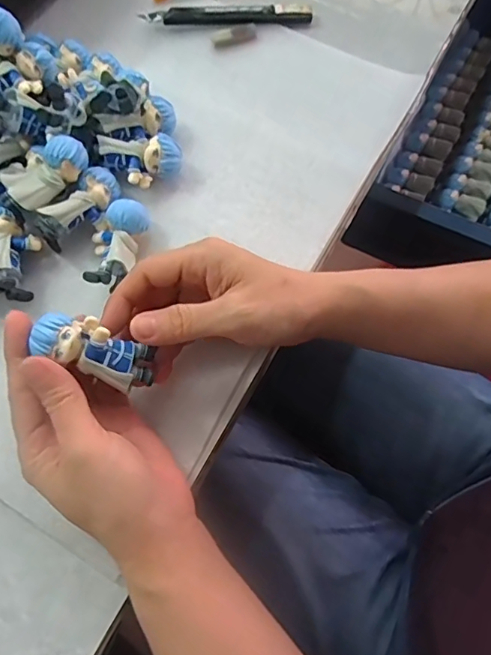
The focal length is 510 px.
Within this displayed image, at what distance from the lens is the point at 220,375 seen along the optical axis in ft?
1.02

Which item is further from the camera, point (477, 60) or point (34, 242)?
point (477, 60)

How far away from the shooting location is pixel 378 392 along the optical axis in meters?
0.49

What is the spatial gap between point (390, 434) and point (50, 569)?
329mm

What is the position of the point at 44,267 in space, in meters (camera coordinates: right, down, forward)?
(-0.135, -0.040, 0.342)

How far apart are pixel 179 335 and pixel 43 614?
0.534 feet

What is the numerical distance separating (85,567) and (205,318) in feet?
0.49

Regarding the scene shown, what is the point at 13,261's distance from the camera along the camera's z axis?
1.047ft

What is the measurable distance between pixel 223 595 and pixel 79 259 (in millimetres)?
226

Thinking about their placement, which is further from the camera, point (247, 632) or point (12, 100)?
point (12, 100)

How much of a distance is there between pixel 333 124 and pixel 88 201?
0.19m

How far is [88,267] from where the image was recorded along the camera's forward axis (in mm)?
344

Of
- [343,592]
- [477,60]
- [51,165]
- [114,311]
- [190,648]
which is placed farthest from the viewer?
[477,60]

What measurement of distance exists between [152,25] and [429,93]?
440mm

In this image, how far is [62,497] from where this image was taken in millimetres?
238

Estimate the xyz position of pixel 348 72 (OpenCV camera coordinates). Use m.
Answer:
(0.083, -0.204, 0.410)

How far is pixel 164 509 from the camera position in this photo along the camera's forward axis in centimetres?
24.5

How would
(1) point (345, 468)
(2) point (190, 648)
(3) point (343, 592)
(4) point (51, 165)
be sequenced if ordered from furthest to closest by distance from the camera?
(1) point (345, 468)
(3) point (343, 592)
(4) point (51, 165)
(2) point (190, 648)

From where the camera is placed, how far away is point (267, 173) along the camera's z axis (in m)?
0.37

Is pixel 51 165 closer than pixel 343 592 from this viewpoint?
Yes

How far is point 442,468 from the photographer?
1.552ft

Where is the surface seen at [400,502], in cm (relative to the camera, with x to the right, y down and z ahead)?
(14.9, 16.9, 48.9)

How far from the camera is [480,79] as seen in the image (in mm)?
704
